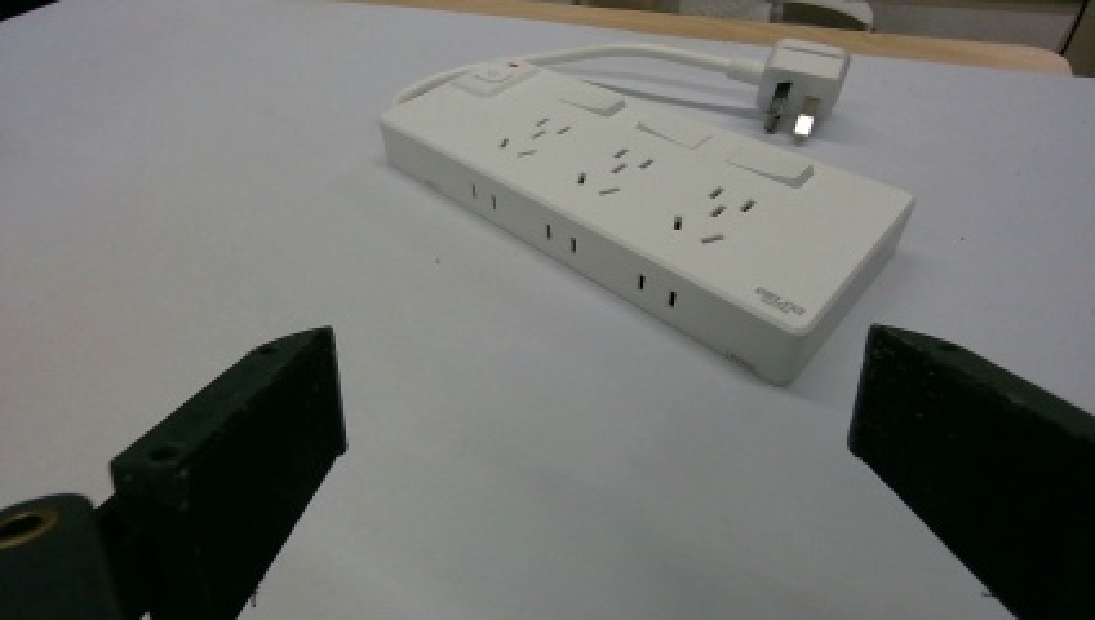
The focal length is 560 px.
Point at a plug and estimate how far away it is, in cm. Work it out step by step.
Position in the image: (804, 73)
Opposite edges: (764, 76), (835, 99)
Size in the image = √((835 - 764)² + (99 - 76)²) = 75 px
Real size ≈ 3.4 cm
Depth = focal length · real size / size in the image = 560 · 3.4 / 75 = 25.4 cm
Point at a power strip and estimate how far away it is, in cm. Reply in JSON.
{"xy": [734, 236], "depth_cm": 18.6}
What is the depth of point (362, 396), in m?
0.180
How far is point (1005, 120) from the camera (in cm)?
26.8
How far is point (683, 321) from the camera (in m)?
0.187
